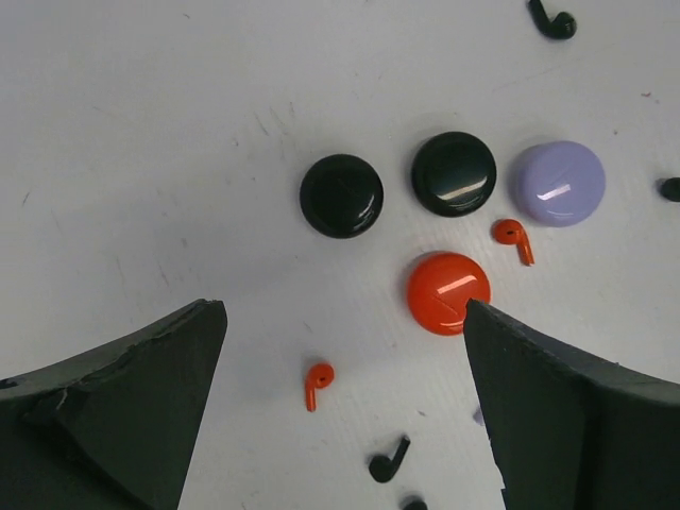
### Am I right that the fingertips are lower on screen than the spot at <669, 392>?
No.

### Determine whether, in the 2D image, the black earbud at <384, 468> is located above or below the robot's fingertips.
Below.

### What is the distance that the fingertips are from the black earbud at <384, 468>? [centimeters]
Approximately 15.9 centimeters.

